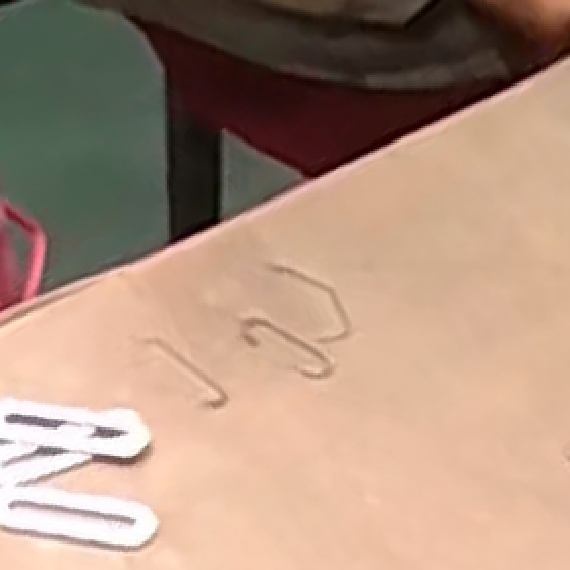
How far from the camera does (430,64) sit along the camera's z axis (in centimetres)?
72.6

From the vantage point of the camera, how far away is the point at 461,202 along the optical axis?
57.8 centimetres

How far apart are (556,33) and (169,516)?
0.298 metres

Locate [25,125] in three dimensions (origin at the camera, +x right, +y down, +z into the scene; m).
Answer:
(-0.315, -0.192, 1.828)

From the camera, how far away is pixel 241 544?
1.568 feet

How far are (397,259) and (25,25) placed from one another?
4.080 ft

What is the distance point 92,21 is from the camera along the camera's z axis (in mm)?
1758

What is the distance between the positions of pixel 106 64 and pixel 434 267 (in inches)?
51.43

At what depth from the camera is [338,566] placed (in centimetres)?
47.4

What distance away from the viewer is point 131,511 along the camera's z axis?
19.15 inches

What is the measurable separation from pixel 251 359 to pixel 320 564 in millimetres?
87

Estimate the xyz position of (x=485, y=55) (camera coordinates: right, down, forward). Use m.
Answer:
(0.097, -0.110, 0.730)

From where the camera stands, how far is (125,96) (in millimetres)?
1856

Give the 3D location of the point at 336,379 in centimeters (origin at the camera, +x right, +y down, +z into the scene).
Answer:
(1.8, 3.4, 52.5)

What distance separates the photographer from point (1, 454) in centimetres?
50.0

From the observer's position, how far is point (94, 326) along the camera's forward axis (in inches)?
20.78
